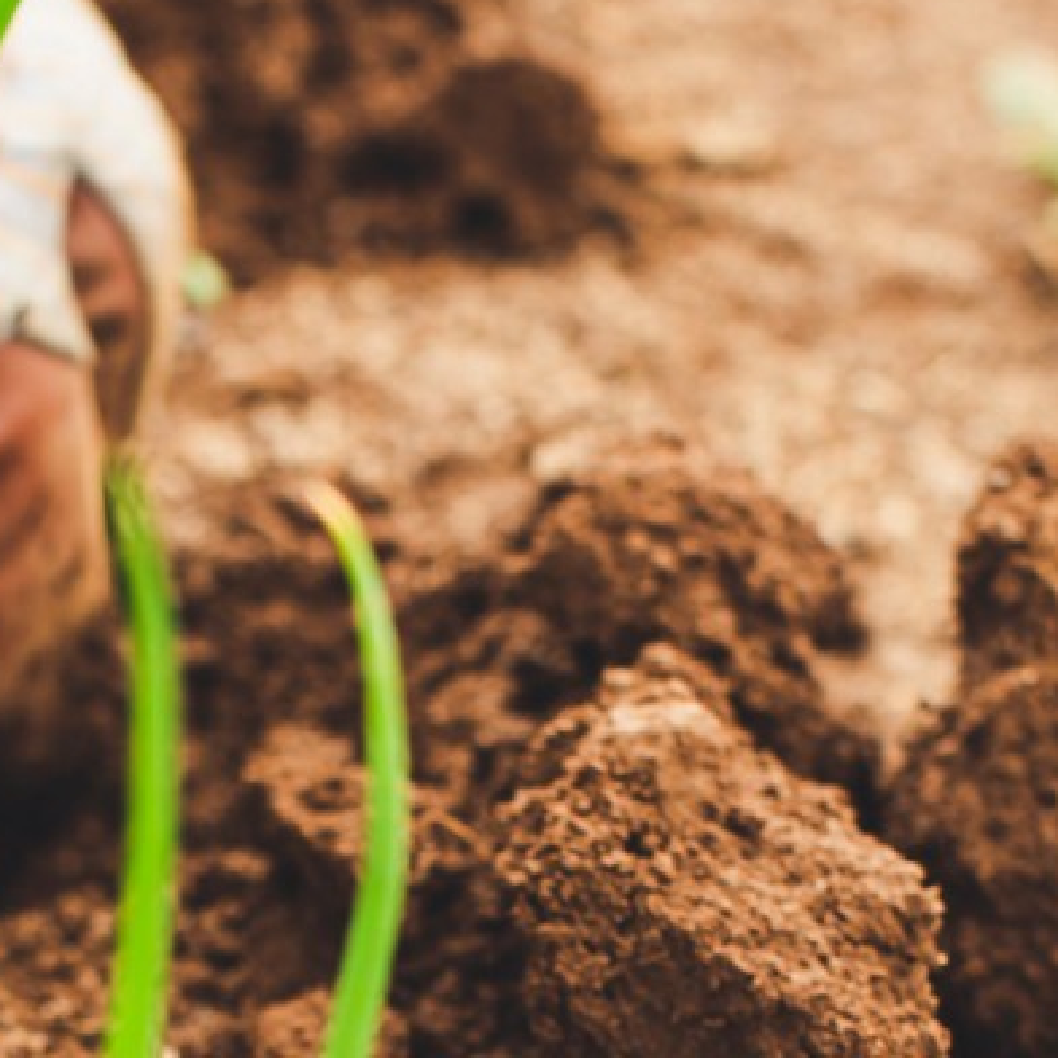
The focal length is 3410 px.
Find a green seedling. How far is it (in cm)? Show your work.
Pixel: (383, 795)
Endpoints: (340, 494), (372, 1048)
Apparent size = √((372 − 340)² + (1048 − 494)²) = 555 px
Physical size ≈ 7.8 cm
Depth = focal length × physical size ÷ apparent size = 3410 × 7.8 ÷ 555 = 47.9 cm
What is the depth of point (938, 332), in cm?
79.9
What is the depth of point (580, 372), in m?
0.767
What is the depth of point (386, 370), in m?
0.764
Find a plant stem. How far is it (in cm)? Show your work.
Pixel: (146, 779)
Endpoints: (135, 472), (146, 1053)
Apparent size = √((146 − 135)² + (1053 − 472)²) = 581 px
Physical size ≈ 8.3 cm
Depth = focal length × physical size ÷ apparent size = 3410 × 8.3 ÷ 581 = 48.7 cm
